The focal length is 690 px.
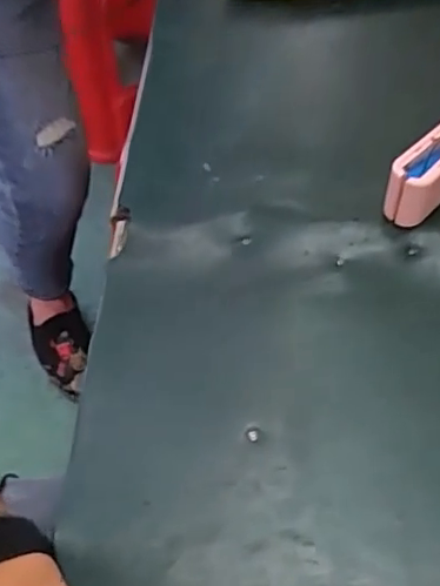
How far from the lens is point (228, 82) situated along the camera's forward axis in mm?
612

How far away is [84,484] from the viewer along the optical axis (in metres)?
0.342

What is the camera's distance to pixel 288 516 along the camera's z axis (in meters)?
0.331

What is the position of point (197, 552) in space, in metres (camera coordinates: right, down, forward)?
(-0.011, 0.124, 0.322)

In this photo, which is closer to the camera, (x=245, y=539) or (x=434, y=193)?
(x=245, y=539)

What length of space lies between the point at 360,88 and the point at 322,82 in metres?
0.034

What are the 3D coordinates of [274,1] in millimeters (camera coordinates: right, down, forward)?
(45, -234, 573)

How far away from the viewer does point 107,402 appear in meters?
0.371

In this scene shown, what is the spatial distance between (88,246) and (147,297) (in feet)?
3.368

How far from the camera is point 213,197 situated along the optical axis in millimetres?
470

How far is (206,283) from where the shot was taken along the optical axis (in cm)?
41.0

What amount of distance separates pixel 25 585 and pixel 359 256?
26.3cm

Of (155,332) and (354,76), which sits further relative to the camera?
(354,76)

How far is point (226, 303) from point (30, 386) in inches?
34.33

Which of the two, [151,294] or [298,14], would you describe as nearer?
[151,294]

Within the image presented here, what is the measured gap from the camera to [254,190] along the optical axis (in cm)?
46.2

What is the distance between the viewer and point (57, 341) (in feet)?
3.831

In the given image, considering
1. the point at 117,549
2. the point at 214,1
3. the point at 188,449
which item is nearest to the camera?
the point at 117,549

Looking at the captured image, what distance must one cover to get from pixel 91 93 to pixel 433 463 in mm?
1218

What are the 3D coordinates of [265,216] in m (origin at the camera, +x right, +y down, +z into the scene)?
(0.029, -0.049, 0.449)

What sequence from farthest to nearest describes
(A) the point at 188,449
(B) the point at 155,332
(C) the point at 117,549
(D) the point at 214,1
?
(D) the point at 214,1, (B) the point at 155,332, (A) the point at 188,449, (C) the point at 117,549

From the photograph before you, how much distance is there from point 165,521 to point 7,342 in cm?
96.2

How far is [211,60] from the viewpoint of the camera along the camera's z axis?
0.591 m
